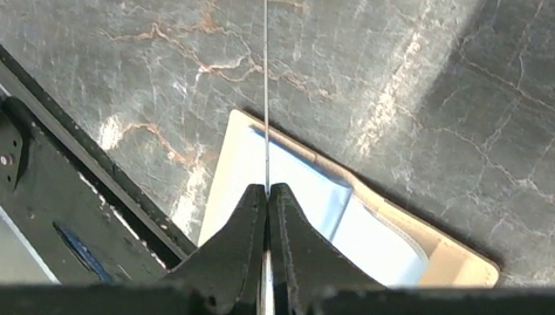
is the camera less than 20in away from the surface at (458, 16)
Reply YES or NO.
YES

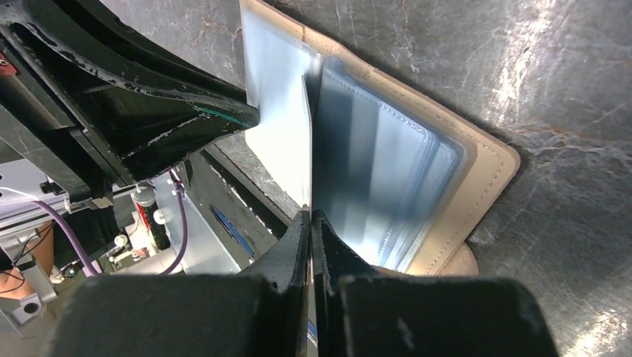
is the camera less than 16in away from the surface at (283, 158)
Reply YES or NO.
YES

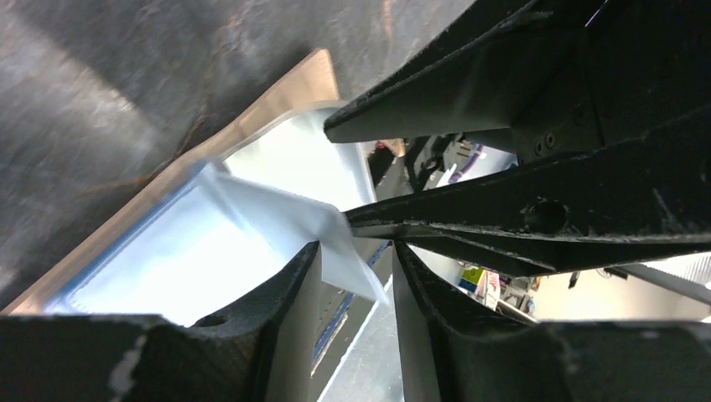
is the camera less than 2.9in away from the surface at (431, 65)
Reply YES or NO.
NO

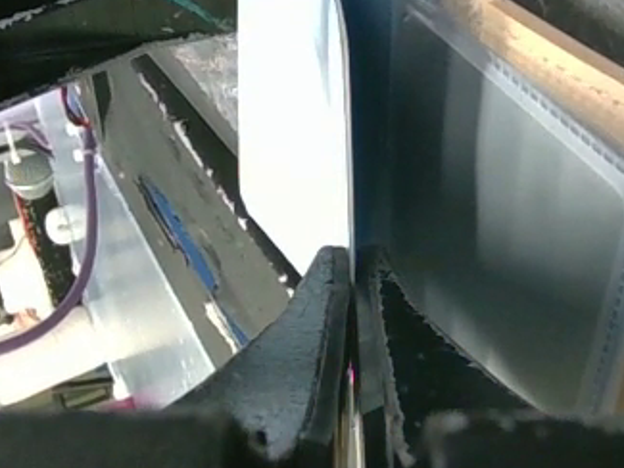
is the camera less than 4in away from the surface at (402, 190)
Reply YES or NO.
NO

